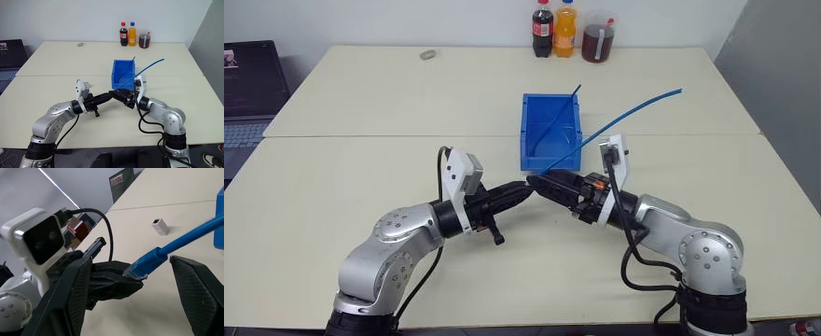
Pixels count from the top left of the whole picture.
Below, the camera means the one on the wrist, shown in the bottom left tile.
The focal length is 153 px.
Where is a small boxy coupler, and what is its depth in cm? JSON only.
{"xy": [160, 227], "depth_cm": 30.4}
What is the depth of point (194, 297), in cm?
7.2
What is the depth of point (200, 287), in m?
0.07
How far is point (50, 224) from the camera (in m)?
0.16
